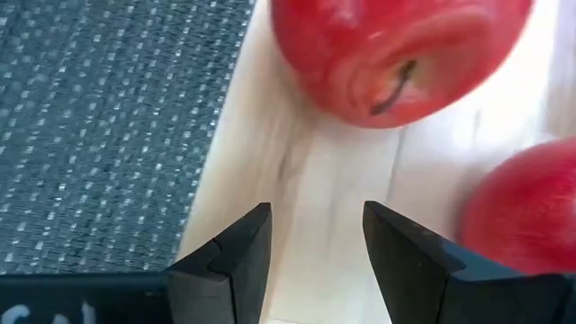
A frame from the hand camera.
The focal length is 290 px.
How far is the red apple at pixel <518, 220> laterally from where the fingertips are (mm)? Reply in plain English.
The side-to-side move that centers the gripper on the red apple at pixel <518, 220> is 75mm right.
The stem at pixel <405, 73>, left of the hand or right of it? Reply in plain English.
To grasp the stem at pixel <405, 73>, the jaws have to slide right.
